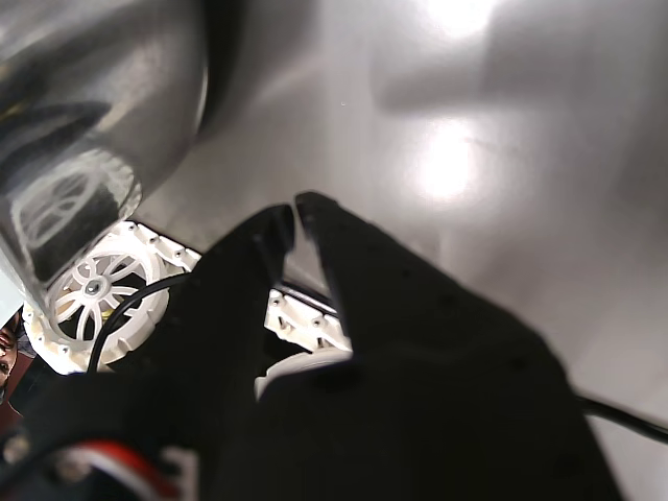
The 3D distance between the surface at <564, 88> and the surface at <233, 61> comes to 0.11 m.
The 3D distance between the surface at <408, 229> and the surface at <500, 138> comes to 0.05 m.
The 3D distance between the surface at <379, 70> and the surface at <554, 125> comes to 0.05 m.
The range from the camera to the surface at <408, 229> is 0.16 m.
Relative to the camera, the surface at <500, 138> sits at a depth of 0.11 m.
